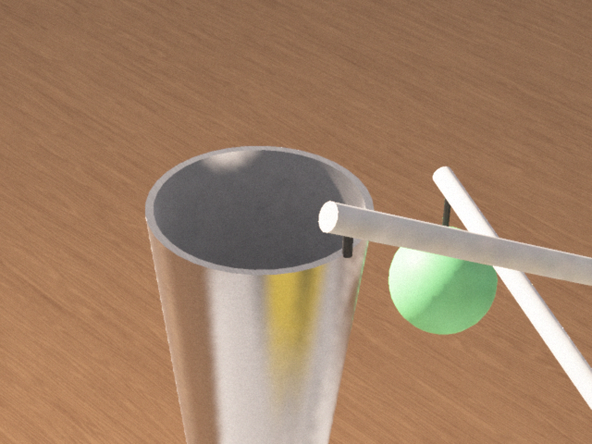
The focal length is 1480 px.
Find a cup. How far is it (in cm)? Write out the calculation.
Position in the image: (249, 321)
Edge pixels: (160, 295), (357, 295)
Size in pixels = 357 - 160 = 197 px
Actual size ~ 7.2 cm
Distance = focal length * actual size / size in pixels = 1480 * 7.2 / 197 = 54.1 cm
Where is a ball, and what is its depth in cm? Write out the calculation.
Position in the image: (440, 290)
Edge pixels: (389, 284), (490, 305)
Size in pixels = sqrt((490 - 389)**2 + (305 - 284)**2) = 103 px
Actual size ~ 5.3 cm
Distance = focal length * actual size / size in pixels = 1480 * 5.3 / 103 = 76.2 cm
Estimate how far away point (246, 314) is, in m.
0.52
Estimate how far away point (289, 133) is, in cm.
283.5
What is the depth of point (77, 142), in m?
2.79
